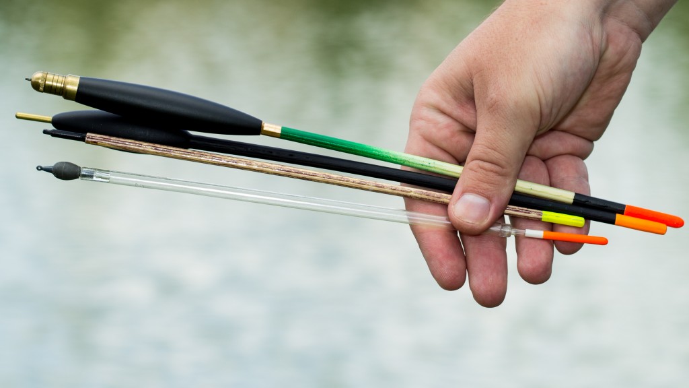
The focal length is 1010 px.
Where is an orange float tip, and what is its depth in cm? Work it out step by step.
Location: (574, 238)
Edges: (543, 234), (607, 242)
Span in pixels = √((607 - 543)² + (242 - 234)²) = 64 px
True span ≈ 2.8 cm
Depth = focal length · true span / span in pixels = 1010 · 2.8 / 64 = 44.2 cm
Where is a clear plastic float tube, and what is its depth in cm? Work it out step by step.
Location: (311, 204)
Edges: (79, 175), (604, 242)
Span in pixels = √((604 - 79)² + (242 - 175)²) = 529 px
True span ≈ 23.1 cm
Depth = focal length · true span / span in pixels = 1010 · 23.1 / 529 = 44.1 cm
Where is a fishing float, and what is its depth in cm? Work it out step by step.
Location: (248, 124)
Edges: (31, 81), (682, 221)
Span in pixels = √((682 - 31)² + (221 - 81)²) = 666 px
True span ≈ 27.5 cm
Depth = focal length · true span / span in pixels = 1010 · 27.5 / 666 = 41.7 cm
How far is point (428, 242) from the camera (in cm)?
46.9
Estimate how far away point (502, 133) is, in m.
0.431
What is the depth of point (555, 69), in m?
0.441
